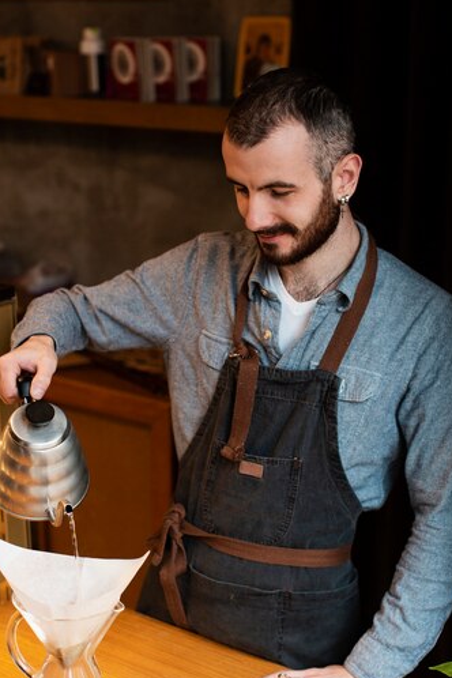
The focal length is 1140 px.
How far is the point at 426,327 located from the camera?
6.17ft

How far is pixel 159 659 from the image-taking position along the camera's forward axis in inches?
69.1

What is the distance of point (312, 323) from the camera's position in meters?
1.93

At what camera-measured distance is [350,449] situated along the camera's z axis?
6.24 ft

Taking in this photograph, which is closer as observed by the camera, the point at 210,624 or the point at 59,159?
the point at 210,624

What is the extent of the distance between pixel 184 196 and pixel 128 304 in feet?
4.97

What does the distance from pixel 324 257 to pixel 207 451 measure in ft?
1.30

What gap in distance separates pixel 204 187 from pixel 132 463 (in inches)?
35.1

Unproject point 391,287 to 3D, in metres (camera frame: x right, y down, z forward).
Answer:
(0.28, -0.09, 1.94)

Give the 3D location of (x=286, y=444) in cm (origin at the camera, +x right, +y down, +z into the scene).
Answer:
(10, 18, 190)

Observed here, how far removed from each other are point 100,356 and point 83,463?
6.23ft

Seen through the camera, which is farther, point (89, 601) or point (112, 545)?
point (112, 545)

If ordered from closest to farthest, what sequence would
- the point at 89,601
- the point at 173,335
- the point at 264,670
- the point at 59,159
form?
1. the point at 89,601
2. the point at 264,670
3. the point at 173,335
4. the point at 59,159

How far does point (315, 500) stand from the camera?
1916mm

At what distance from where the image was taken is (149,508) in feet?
10.9

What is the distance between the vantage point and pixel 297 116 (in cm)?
182

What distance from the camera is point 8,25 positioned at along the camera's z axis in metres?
3.87

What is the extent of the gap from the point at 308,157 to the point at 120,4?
6.44 feet

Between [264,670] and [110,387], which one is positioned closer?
[264,670]

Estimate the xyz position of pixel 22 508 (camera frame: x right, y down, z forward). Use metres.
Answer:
(-0.27, 0.22, 1.49)

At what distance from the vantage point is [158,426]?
3212mm

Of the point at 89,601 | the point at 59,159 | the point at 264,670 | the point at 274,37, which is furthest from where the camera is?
the point at 59,159

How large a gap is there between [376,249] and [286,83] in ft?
1.09
